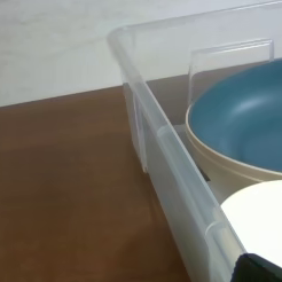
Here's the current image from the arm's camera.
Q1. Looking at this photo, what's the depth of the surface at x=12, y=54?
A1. 56.0 centimetres

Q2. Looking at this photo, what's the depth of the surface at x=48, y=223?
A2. 35.5 centimetres

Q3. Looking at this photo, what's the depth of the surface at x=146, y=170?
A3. 42.1 centimetres

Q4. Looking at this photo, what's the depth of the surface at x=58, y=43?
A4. 57.1 centimetres

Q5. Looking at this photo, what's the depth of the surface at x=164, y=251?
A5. 32.4 centimetres

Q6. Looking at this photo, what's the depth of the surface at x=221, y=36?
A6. 43.8 centimetres

